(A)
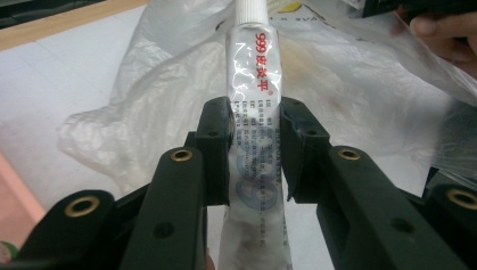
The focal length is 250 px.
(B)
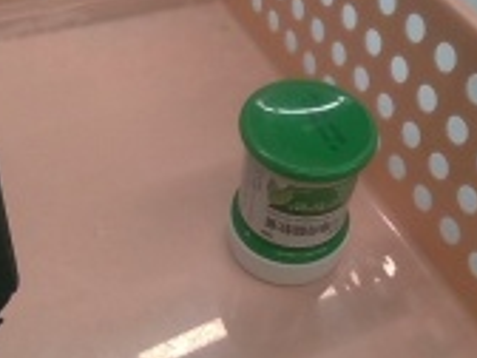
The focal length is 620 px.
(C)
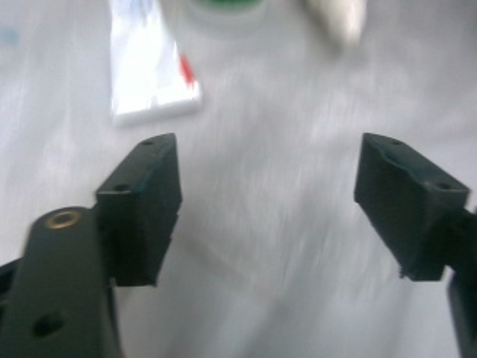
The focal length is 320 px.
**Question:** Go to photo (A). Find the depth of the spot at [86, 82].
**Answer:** 11.5 inches or so.

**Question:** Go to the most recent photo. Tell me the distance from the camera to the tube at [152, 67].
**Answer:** It's roughly 5.1 inches from the lens.

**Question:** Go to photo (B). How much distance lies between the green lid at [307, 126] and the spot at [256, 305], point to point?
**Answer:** I get 2.4 inches.

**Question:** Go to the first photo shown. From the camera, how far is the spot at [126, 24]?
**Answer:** Looks like 14.9 inches.

